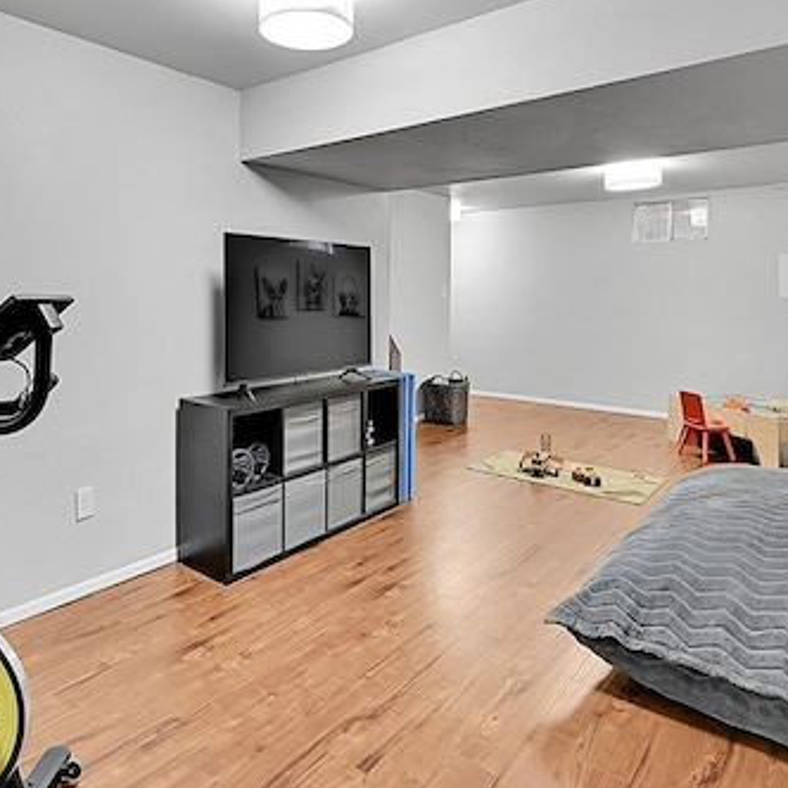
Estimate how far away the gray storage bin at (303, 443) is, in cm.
339.1
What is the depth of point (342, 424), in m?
3.645
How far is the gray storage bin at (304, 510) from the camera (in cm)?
337.5
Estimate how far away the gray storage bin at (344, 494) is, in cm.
363.9
